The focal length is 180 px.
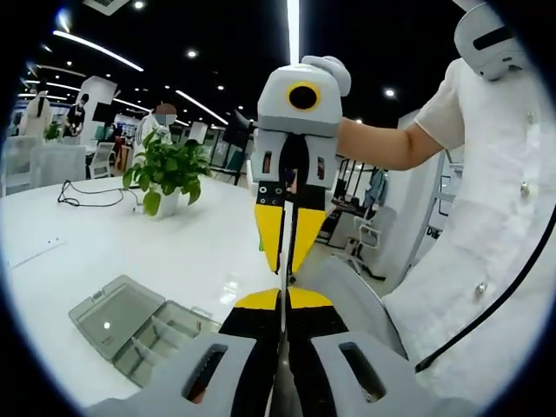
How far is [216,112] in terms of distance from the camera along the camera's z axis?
4870 millimetres

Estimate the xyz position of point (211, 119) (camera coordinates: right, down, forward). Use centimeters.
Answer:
(-227.2, -283.3, 510.9)

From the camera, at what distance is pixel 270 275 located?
48.0 centimetres

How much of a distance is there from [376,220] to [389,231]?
0.411 m

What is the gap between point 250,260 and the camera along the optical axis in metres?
0.532

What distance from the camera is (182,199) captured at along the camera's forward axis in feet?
2.890

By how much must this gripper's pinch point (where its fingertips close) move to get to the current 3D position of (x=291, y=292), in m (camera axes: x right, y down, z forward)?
(0.002, -0.008, -0.015)

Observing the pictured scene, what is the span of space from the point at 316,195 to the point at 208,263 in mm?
406

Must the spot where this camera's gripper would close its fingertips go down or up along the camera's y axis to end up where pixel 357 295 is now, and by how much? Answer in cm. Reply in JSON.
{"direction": "down", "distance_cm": 8.4}

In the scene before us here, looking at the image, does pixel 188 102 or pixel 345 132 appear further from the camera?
pixel 188 102

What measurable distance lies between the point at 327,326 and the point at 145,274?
0.407m

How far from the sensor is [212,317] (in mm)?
232

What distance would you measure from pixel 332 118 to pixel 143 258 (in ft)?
1.561

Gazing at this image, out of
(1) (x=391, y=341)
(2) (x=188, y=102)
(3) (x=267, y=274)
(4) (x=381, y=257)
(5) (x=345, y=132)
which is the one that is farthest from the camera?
(2) (x=188, y=102)

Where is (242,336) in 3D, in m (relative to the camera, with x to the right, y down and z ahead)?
(-0.015, 0.051, 0.058)

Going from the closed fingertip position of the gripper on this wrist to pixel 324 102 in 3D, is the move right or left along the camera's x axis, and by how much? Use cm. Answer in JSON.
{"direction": "right", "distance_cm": 3.2}

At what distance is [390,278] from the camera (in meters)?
1.841

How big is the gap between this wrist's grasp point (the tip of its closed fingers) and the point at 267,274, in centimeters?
38.7

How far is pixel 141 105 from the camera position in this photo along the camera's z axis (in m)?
3.777

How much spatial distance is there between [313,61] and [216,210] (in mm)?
847

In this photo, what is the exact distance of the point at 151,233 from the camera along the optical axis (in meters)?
0.460

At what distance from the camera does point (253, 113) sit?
4903 millimetres

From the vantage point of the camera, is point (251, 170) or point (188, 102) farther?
point (188, 102)

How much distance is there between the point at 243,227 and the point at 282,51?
3.166 metres

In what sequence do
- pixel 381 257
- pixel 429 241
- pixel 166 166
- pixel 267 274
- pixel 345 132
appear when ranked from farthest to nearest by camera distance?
pixel 381 257 → pixel 429 241 → pixel 166 166 → pixel 267 274 → pixel 345 132

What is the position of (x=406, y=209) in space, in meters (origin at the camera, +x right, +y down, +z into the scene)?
(1.593, 0.031, 1.965)

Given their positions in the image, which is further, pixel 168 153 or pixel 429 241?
pixel 429 241
